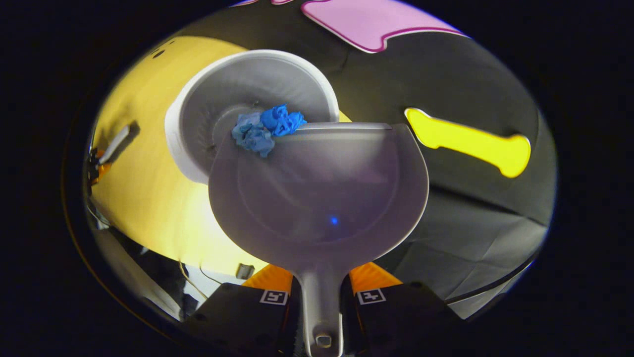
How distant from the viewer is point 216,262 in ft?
1.054

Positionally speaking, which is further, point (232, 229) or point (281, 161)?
point (281, 161)

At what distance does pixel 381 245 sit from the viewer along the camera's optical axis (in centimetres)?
11.4

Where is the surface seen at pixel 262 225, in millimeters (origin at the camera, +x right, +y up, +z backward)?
(-55, -48, -146)

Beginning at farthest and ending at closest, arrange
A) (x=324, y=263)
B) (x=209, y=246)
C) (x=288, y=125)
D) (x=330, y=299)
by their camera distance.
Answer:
(x=209, y=246) → (x=288, y=125) → (x=324, y=263) → (x=330, y=299)

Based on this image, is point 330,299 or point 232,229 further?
point 232,229

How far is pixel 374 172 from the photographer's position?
0.162 metres

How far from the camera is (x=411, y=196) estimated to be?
0.425 feet

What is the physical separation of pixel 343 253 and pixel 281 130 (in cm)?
14.8

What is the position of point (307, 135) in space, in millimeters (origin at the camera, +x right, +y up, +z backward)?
(-12, 59, -170)

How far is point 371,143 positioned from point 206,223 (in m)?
0.425

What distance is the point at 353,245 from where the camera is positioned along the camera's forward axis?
0.130 meters

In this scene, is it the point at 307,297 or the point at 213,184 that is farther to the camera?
the point at 213,184

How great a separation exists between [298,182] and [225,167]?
81 millimetres

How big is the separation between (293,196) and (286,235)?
0.152 feet

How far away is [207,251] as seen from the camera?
0.316 meters

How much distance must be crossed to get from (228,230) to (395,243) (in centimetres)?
13.2

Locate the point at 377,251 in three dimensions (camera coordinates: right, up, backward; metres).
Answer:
(0.047, -0.062, -0.109)

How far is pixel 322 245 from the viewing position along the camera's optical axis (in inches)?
5.43

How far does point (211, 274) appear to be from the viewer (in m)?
0.304

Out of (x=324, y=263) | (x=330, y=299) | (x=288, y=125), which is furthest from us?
(x=288, y=125)

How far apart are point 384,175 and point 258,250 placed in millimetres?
147

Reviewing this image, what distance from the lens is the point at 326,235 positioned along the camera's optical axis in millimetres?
145
